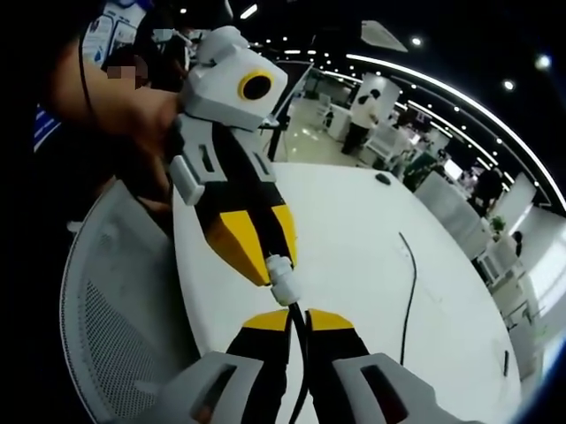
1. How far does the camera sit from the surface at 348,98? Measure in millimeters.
4633
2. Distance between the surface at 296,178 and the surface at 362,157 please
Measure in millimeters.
3141
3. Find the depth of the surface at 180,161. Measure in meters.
0.091
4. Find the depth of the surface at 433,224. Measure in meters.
0.783
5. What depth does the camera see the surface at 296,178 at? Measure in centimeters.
63.0
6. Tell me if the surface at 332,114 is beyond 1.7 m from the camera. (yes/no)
yes
